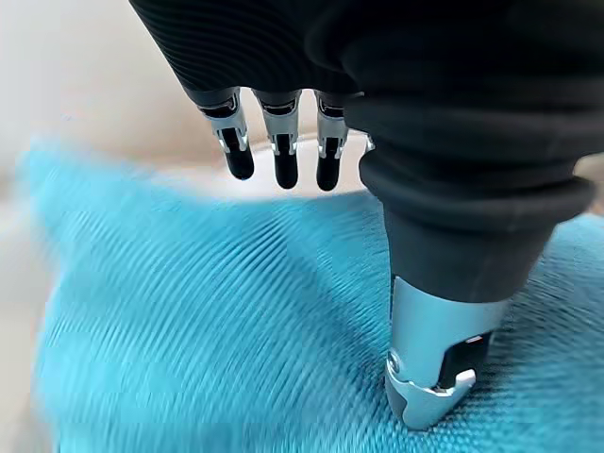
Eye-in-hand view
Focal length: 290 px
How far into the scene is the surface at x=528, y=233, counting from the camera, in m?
0.052
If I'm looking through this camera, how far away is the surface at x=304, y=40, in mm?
61
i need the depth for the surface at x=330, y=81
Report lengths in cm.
8.5
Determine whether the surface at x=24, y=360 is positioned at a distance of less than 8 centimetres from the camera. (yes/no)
no
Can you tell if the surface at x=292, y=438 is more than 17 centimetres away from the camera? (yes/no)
no
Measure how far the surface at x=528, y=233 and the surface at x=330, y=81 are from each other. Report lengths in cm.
6.5
